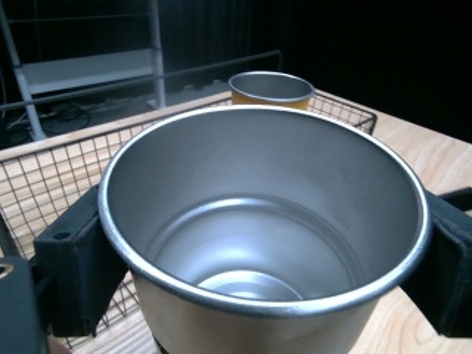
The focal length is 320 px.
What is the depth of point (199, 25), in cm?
223.8
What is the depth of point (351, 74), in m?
1.23
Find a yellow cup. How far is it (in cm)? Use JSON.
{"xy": [261, 87], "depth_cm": 35.8}
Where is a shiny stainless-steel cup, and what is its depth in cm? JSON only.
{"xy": [263, 207], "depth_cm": 12.3}
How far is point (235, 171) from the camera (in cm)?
11.3
